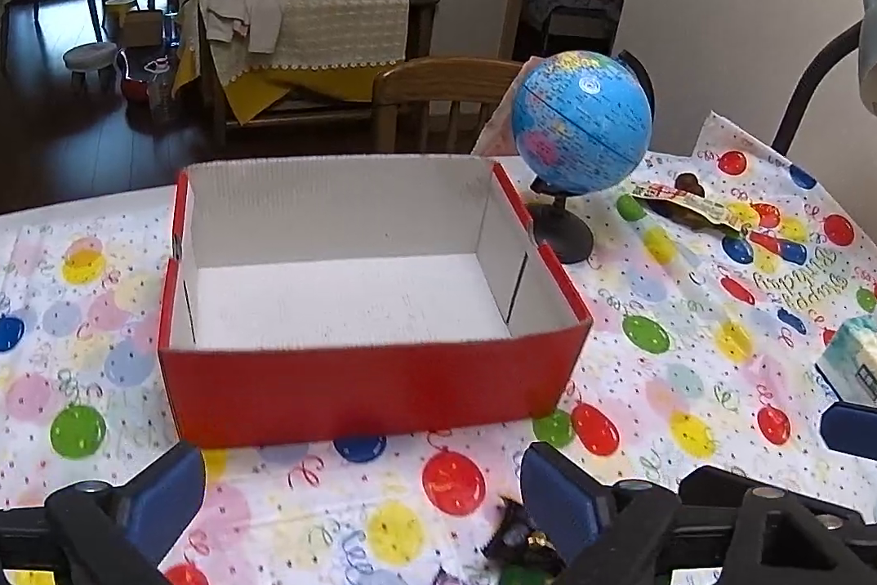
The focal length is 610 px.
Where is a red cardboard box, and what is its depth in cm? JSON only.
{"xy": [336, 297], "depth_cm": 53.7}
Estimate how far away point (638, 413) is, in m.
0.462
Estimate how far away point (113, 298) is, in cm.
51.7
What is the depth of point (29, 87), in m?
2.637
